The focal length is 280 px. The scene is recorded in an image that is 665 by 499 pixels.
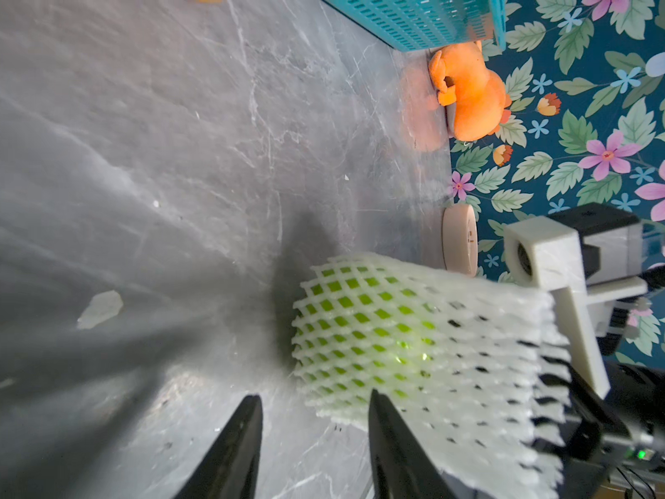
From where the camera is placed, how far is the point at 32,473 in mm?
71

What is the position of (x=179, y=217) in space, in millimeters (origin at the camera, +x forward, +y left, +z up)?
(109, 61, 12)

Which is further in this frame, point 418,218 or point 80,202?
point 418,218

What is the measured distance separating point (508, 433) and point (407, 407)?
37 millimetres

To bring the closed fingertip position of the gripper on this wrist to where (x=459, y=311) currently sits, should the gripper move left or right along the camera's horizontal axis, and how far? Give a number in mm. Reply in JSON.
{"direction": "right", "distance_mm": 56}

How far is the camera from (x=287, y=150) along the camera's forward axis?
0.542 feet

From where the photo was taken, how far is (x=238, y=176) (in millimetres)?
134

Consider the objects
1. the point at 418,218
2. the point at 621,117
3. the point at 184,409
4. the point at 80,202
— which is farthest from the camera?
the point at 621,117

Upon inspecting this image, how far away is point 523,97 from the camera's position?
0.576m

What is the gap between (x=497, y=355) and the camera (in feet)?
0.365

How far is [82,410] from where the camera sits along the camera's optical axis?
8.0cm

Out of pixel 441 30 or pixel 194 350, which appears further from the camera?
pixel 441 30

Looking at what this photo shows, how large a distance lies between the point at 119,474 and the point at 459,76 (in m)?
0.604

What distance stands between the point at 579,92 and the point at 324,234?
62.7 cm

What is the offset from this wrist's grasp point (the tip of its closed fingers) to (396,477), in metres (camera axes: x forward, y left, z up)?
(-0.025, -0.020, -0.002)

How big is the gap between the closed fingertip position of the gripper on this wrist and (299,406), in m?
0.078

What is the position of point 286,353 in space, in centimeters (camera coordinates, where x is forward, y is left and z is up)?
(15.5, 2.7, -5.5)

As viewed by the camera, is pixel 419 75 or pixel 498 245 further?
pixel 498 245

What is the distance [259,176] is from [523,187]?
2.134ft

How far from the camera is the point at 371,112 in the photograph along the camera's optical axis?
0.897 ft

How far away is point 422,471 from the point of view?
2.50 inches

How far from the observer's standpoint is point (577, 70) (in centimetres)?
53.0

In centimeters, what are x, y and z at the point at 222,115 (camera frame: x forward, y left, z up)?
(12.9, 5.2, 5.9)

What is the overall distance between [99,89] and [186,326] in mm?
83

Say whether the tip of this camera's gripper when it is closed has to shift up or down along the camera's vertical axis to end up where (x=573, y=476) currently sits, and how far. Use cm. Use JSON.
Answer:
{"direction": "down", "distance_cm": 5.3}

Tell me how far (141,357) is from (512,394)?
0.138 meters

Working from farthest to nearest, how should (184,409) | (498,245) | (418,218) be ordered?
(498,245), (418,218), (184,409)
